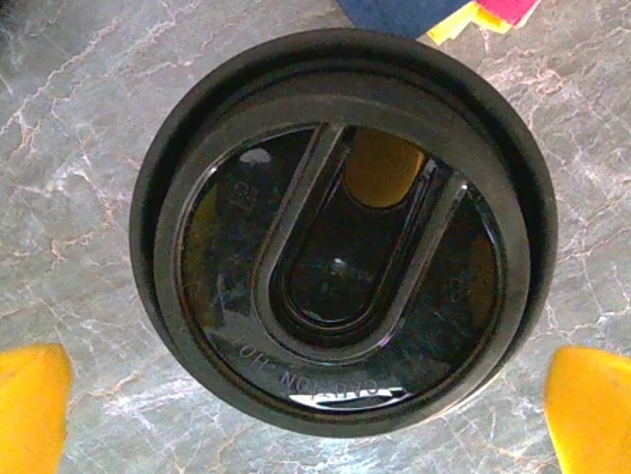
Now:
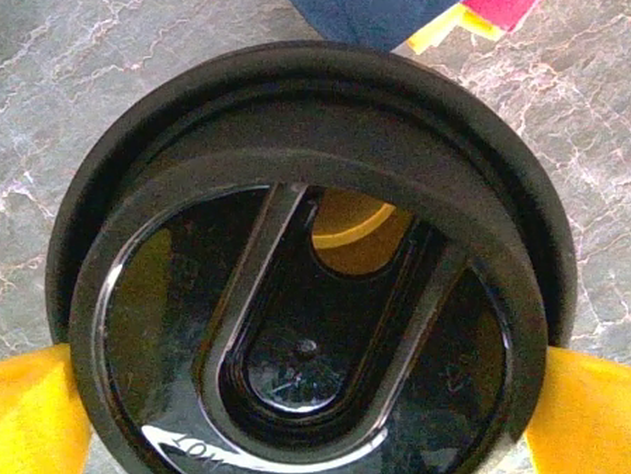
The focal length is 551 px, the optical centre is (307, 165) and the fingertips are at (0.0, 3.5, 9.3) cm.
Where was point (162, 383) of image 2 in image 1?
[222, 291]
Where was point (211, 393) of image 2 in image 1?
[262, 297]
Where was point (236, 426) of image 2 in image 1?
[281, 328]
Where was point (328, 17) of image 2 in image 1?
[364, 10]
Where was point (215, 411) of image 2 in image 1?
[265, 313]
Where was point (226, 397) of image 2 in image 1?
[274, 302]
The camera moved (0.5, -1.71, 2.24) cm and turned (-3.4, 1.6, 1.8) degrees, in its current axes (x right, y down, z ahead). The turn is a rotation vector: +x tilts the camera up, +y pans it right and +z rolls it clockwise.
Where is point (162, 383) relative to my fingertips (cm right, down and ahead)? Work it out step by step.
Same point in image 1: (222, 291)
Lens distortion: small
Without the rotation = (222, 291) rotated by (3.4, -1.6, -1.8) degrees = (211, 260)
Parallax in y = 260 - 383 = -123 px
Pixels from centre = 260 - 165 = 95 px
Depth = (focal length × move down - pixels from centre × move ahead) / parallax = (551 × (-1.71) - 95 × 2.24) / (-123) = (-942.21 - 212.8) / (-123) = -1155.01 / (-123) = 9.4 cm
Right of the camera = (x - centre x) × depth / focal length = (162 - 307) × 9.4 / 551 = -2.5 cm
Down from the camera = (y - centre y) × depth / focal length = (383 - 165) × 9.4 / 551 = 3.7 cm
Offset = (right, down, depth) - fingertips = (-2.5, 3.7, 9.4) - (0.0, 3.5, 9.3) = (-2.5, 0.2, 0.1) cm
Between the fingers? maybe
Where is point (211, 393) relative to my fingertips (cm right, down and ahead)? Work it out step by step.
Same point in image 1: (262, 297)
Lens distortion: small
Without the rotation = (262, 297) rotated by (3.4, -1.6, -1.8) degrees = (251, 265)
Parallax in y = 265 - 393 = -128 px
Pixels from centre = 265 - 165 = 100 px
Depth = (focal length × move down - pixels from centre × move ahead) / parallax = (551 × (-1.71) - 100 × 2.24) / (-128) = (-942.21 - 224) / (-128) = -1166.21 / (-128) = 9.1 cm
Right of the camera = (x - centre x) × depth / focal length = (211 - 307) × 9.1 / 551 = -1.6 cm
Down from the camera = (y - centre y) × depth / focal length = (393 - 165) × 9.1 / 551 = 3.8 cm
Offset = (right, down, depth) - fingertips = (-1.6, 3.8, 9.1) - (0.0, 3.5, 9.3) = (-1.6, 0.3, -0.2) cm
Between the fingers? yes
